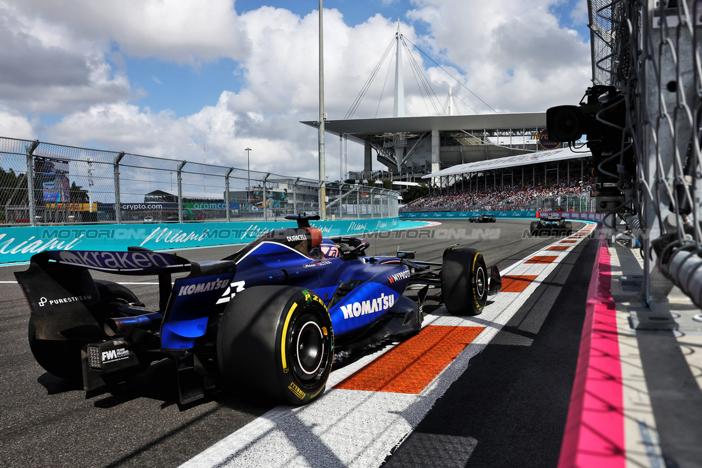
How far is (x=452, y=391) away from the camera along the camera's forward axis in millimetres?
3188

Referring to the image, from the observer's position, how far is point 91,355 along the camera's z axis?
2.74 meters

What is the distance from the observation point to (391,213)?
32.1m

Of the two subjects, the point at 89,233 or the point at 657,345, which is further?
the point at 89,233

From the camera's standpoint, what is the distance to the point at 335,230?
22406mm

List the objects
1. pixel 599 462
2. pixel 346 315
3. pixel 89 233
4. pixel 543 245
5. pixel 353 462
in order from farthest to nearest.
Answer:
pixel 543 245 → pixel 89 233 → pixel 346 315 → pixel 353 462 → pixel 599 462

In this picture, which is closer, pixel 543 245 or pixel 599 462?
pixel 599 462

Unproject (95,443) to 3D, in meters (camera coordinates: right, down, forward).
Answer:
(-1.29, 1.06, 2.55)

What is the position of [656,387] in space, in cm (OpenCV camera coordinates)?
(98, 49, 162)

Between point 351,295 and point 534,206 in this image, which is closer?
point 351,295

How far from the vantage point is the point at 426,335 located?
183 inches

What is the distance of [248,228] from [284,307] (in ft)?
50.2

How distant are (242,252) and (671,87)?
2884 millimetres

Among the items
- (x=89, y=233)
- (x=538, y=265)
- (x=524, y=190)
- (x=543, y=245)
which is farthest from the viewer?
(x=524, y=190)

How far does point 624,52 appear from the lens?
5.54 metres

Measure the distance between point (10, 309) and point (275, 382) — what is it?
4831 millimetres

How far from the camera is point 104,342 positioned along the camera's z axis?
281 cm

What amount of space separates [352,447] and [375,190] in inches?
1015

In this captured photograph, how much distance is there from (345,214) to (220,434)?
2201 cm

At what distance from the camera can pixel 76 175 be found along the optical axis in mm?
11820

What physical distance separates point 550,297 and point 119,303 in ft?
16.9

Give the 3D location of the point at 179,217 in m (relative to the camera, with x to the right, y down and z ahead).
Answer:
(-5.17, -0.50, 15.15)

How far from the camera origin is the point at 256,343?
2.74 meters
